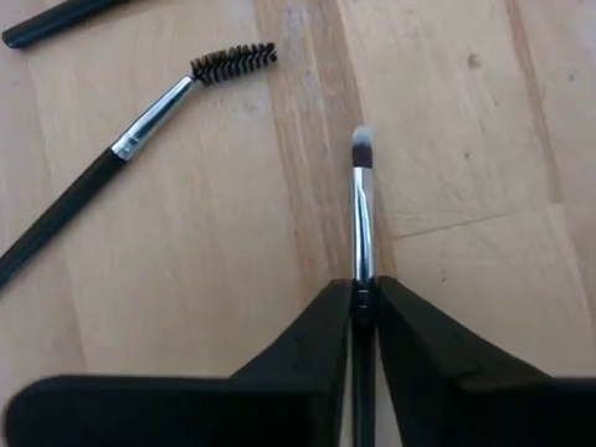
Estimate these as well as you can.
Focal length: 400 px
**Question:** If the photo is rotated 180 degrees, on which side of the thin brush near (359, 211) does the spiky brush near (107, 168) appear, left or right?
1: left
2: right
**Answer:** 2

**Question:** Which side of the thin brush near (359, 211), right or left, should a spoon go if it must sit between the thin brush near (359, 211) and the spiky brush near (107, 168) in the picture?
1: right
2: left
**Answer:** 2

